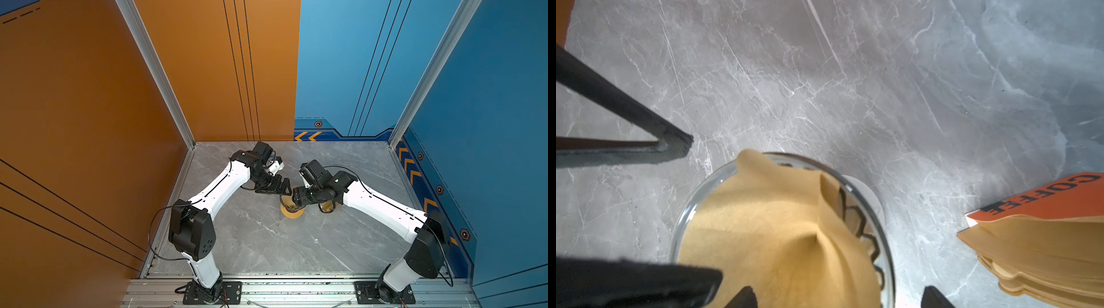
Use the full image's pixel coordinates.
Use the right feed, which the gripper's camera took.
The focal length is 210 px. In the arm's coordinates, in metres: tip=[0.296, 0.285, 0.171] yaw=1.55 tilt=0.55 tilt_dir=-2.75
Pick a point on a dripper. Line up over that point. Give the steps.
Dripper: at (695, 201)
Where the gripper would land: (871, 227)
Gap right in the image ≈ -0.068 m
Gap up in the image ≈ 0.039 m
Image right, in the arm's axes = (cos(yaw), sin(yaw)) = (cos(1.55), sin(1.55)) = (0.021, 1.000)
Image up, in the arm's axes = (-sin(yaw), cos(yaw)) = (-1.000, 0.021)
Move = gap right × image right + gap up × image up = -0.068 × (0.021, 1.000) + 0.039 × (-1.000, 0.021) = (-0.040, -0.067) m
Goal = tip + move = (0.296, 0.285) + (-0.040, -0.067) = (0.256, 0.218) m
Distance to move = √((-0.040)² + (-0.067)²) = 0.078 m
Lined up already (within 0.02 m)? 0.078 ≥ 0.02, so no
